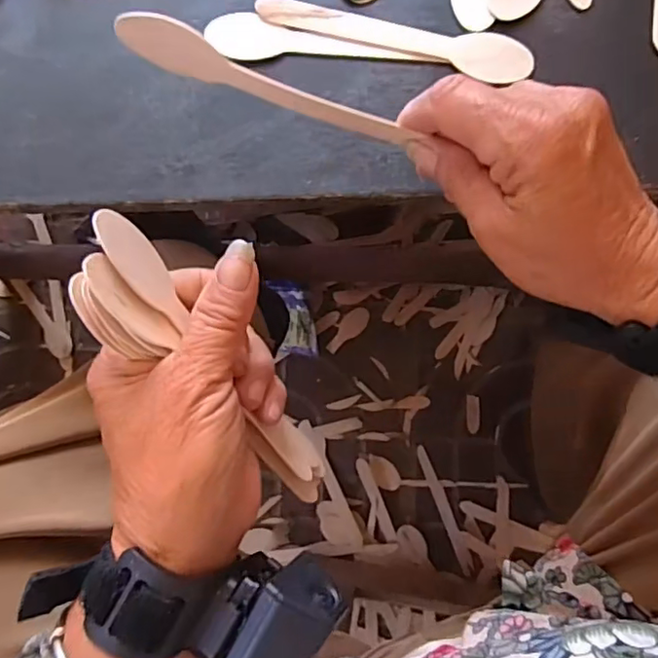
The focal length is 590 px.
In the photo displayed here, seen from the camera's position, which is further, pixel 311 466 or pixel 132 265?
pixel 311 466

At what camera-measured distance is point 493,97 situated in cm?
21.7

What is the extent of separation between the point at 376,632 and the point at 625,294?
588 millimetres

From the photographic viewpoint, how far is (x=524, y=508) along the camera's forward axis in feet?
2.259

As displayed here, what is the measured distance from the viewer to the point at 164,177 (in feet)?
1.052

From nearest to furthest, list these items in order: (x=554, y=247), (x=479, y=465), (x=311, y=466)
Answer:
(x=554, y=247) → (x=311, y=466) → (x=479, y=465)

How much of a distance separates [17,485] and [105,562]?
11.5 centimetres

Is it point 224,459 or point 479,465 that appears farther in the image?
point 479,465

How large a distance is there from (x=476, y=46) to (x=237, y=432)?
247 mm

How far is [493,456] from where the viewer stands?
0.705m

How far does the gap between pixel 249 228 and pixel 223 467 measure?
560mm

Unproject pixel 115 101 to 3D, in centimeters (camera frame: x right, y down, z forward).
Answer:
(-11.8, -12.6, 32.8)

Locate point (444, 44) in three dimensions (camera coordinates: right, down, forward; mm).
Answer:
(65, -160, 323)

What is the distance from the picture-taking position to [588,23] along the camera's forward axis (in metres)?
0.323

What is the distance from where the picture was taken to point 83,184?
32.3 centimetres

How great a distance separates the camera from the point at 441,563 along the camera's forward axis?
692 millimetres

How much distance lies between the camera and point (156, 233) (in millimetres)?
501

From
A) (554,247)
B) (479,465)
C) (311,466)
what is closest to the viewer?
(554,247)

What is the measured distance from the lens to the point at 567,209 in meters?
0.212

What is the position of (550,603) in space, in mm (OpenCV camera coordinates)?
(132, 163, 352)

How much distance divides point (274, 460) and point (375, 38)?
9.28 inches

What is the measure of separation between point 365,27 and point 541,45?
100mm

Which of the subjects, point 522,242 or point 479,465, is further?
point 479,465
